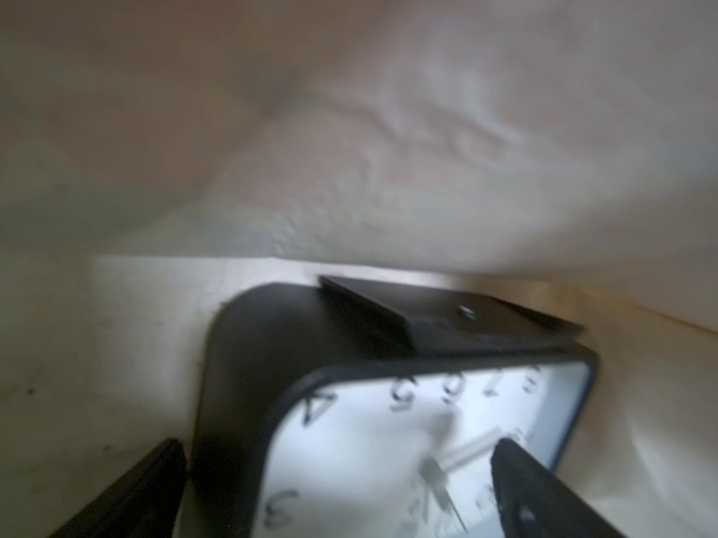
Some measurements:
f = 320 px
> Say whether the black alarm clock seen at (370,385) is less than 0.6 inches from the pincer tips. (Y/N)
N.
